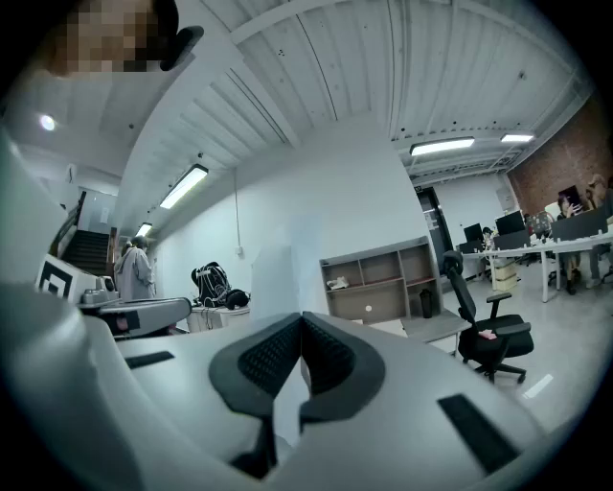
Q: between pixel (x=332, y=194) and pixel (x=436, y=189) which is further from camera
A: Pixel (x=436, y=189).
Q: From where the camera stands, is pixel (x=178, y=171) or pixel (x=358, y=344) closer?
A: Pixel (x=358, y=344).
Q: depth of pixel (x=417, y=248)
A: Approximately 1.013 metres.
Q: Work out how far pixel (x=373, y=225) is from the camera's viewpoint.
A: Approximately 1.192 metres.
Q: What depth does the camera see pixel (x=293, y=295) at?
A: Approximately 0.115 metres.
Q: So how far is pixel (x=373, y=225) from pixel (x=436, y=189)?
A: Approximately 3.340 metres.
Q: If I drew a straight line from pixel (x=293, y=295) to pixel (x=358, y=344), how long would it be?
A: Approximately 0.064 metres.
